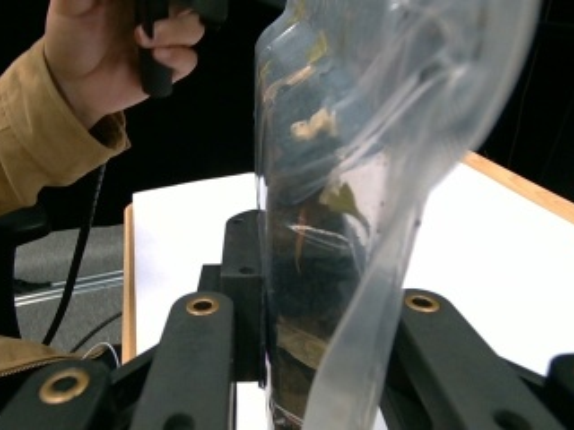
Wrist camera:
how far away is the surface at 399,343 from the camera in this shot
0.072 m
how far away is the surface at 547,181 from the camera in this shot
1.598 m
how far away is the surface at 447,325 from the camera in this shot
0.071 m
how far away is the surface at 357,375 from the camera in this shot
0.069 m
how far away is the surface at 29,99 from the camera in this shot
0.291 m
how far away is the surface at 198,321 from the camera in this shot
0.068 m
